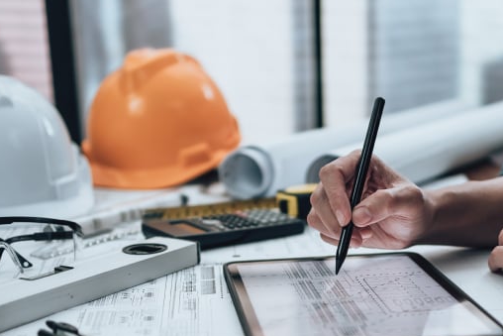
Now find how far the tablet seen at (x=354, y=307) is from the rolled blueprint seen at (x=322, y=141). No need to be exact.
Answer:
20 inches.
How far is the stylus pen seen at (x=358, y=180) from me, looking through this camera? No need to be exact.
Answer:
38 inches.
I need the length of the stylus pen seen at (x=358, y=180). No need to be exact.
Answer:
6 inches.
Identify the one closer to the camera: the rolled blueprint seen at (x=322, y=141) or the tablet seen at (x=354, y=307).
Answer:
The tablet.
